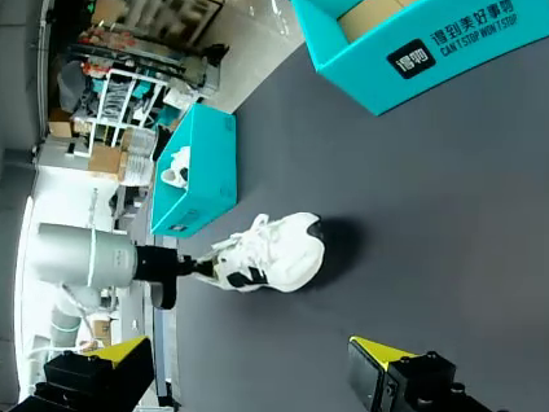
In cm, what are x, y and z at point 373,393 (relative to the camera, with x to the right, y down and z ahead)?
(3.8, 6.5, 7.6)

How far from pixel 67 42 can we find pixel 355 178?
140.85 inches

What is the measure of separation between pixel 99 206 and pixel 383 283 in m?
4.752

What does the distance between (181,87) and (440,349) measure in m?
3.625

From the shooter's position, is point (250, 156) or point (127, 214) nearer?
point (250, 156)

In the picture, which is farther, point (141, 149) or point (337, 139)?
point (141, 149)

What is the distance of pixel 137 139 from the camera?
285.5cm

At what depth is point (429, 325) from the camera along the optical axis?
27.6cm

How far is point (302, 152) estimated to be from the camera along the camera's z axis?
536 millimetres

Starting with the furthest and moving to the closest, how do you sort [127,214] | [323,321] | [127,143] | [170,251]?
[127,214] → [127,143] → [170,251] → [323,321]

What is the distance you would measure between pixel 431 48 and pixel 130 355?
0.403 m

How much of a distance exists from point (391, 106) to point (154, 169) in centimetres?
295.0

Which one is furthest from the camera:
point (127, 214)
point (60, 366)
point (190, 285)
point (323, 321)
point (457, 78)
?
point (127, 214)

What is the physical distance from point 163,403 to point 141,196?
2.632 metres

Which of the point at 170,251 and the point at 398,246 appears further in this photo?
the point at 170,251

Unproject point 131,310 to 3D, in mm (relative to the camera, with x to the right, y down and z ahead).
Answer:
(-1096, 779, 1766)

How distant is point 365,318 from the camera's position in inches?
13.87

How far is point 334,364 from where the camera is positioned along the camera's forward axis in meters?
0.369

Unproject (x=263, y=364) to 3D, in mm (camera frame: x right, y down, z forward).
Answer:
(-18, 329, 498)

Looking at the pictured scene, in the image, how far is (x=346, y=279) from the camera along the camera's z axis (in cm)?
39.6

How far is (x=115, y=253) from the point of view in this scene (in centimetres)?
37.7

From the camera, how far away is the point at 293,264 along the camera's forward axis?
1.244ft

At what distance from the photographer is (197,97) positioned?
11.009 feet
